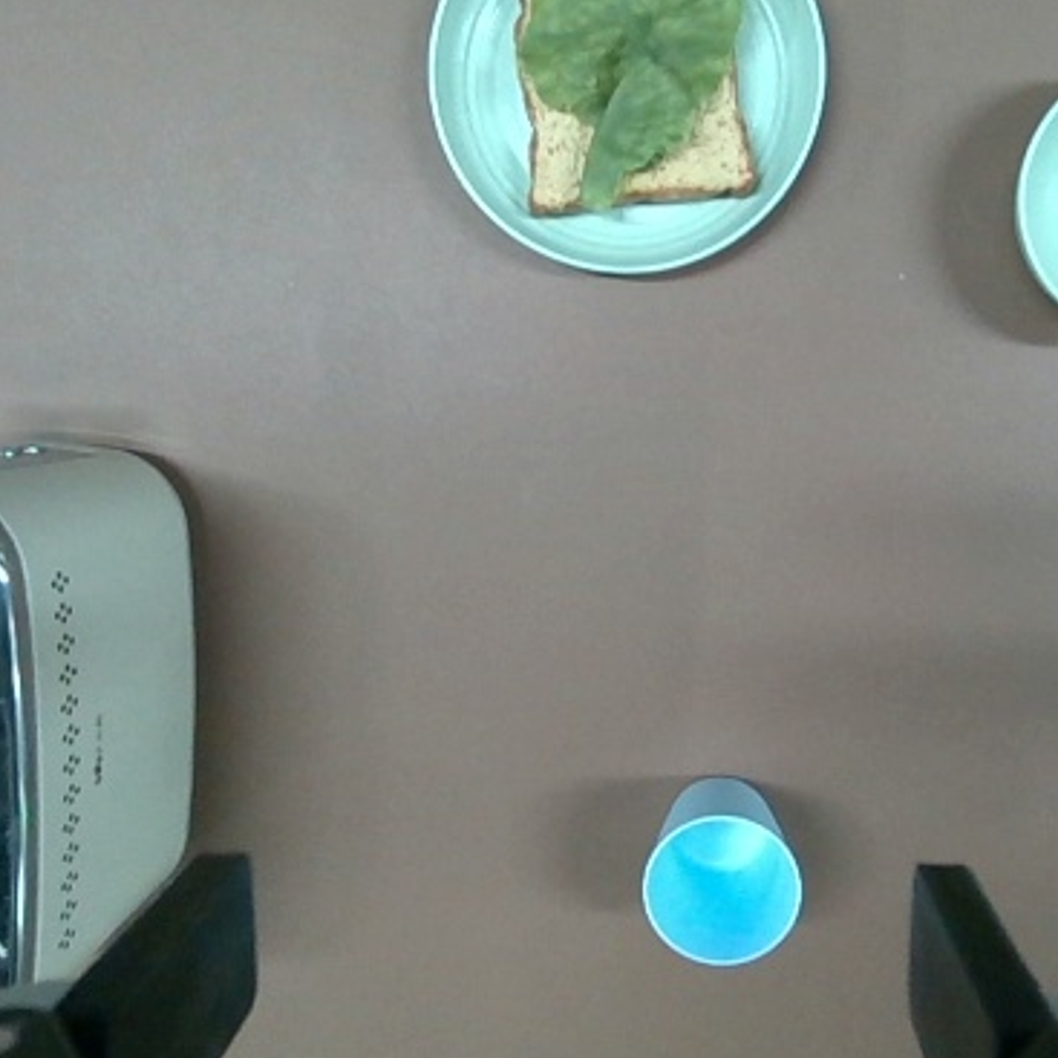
Teleop here, how wide is the light-blue cup near x=719, y=880 so I can set the jaws, in mm? Just the number.
78
Could you estimate how far the light-blue cup near x=719, y=880 is from the camera, in mm? Just the number.
599
